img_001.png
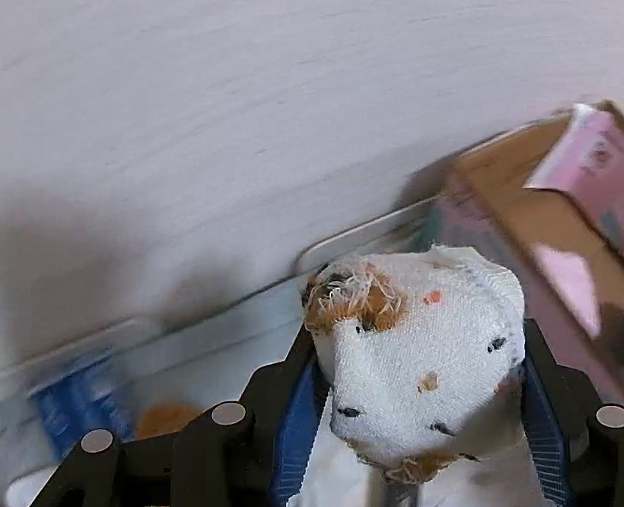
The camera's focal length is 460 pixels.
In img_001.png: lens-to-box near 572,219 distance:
34.5 cm
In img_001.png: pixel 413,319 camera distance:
9.9 cm
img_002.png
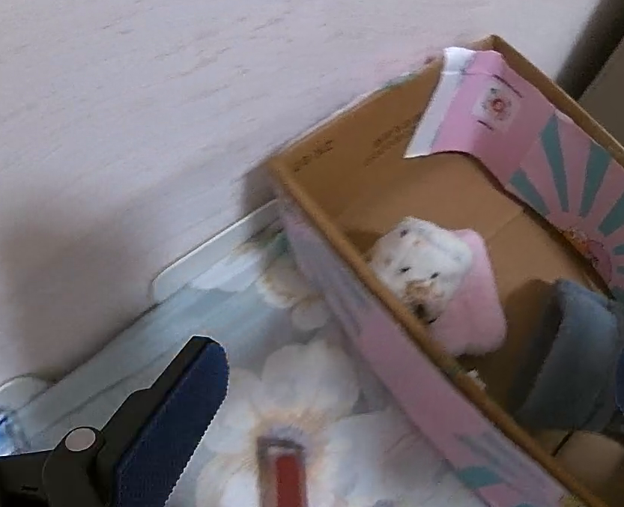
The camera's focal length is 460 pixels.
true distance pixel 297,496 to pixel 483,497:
11.6 cm
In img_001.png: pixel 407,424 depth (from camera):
9.7 cm
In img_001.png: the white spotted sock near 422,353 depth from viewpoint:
9.7 cm
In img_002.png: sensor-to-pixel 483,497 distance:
24.6 cm
